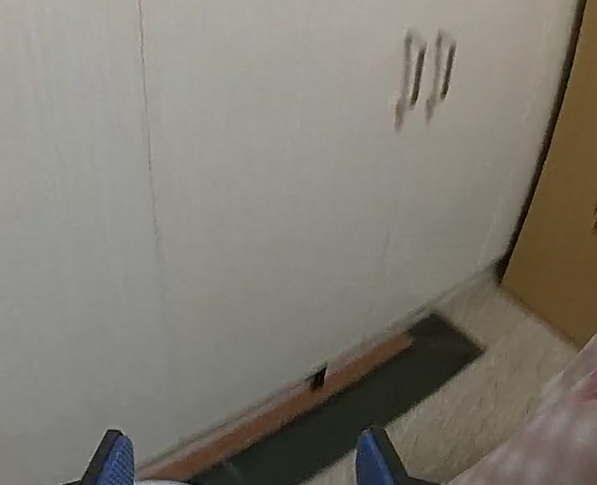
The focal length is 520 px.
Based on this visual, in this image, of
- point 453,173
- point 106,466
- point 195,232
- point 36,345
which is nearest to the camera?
point 106,466

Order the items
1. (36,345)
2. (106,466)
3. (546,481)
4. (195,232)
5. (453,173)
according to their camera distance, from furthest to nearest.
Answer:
(453,173)
(195,232)
(36,345)
(546,481)
(106,466)

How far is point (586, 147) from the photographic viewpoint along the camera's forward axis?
37.20 inches

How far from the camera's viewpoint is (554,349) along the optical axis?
42.12 inches

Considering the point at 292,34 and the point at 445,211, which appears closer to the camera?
the point at 292,34

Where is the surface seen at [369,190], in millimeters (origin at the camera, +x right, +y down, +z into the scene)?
(97, -73, 706)

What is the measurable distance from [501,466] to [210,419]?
58.1cm

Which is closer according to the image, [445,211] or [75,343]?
[75,343]

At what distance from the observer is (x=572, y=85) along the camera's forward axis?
0.922 metres

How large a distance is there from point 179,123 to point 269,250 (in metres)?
0.223

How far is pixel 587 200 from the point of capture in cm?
98.1

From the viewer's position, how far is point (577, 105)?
0.930 meters

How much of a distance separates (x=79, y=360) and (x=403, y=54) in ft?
1.718

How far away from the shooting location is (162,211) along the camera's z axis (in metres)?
0.498

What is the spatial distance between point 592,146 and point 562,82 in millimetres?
148

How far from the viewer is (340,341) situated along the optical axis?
880 mm

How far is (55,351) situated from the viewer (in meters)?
0.487

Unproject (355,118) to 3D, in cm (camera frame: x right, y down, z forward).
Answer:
(7.0, -15.0, 61.4)

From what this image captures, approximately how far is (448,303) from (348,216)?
22.41 inches

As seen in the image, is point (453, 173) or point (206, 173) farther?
point (453, 173)

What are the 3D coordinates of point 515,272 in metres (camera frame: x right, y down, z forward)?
(0.529, 0.059, 1.184)

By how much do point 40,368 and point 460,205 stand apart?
28.96 inches

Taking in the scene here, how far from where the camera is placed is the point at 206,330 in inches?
24.82
